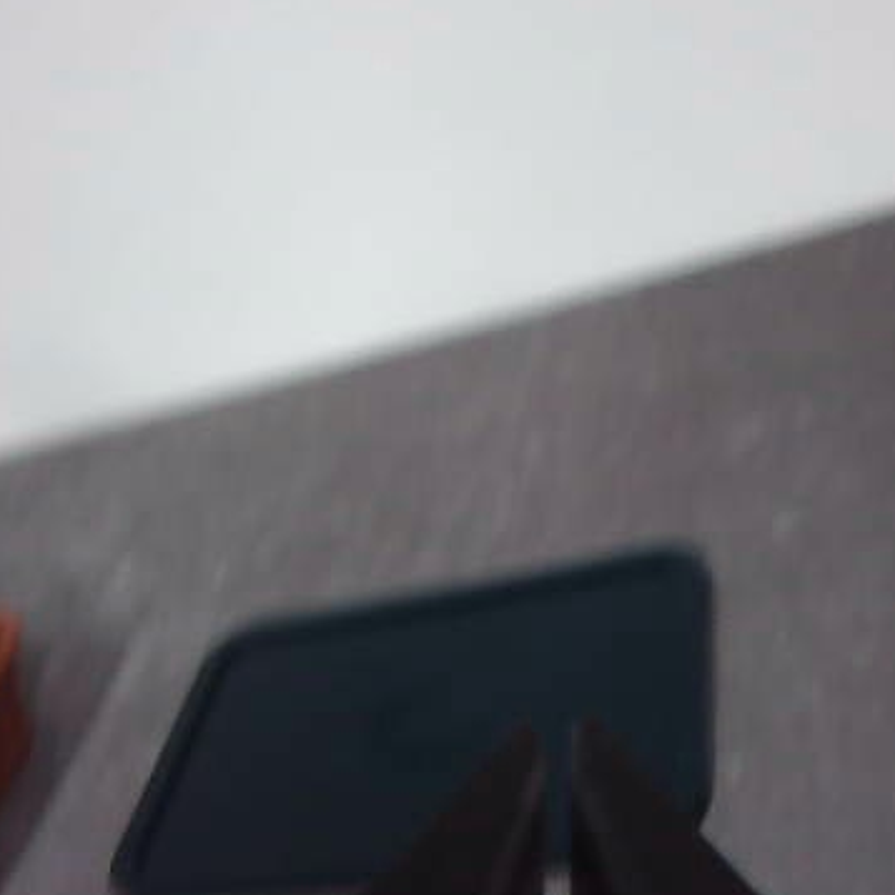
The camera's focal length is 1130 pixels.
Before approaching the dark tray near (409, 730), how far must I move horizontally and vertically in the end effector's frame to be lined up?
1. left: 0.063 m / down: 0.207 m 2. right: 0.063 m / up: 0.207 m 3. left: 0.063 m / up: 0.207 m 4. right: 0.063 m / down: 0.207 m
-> 1
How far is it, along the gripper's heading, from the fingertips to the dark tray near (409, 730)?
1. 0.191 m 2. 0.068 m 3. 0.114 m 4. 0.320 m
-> 4
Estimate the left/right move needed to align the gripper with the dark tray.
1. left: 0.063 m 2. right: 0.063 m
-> 1
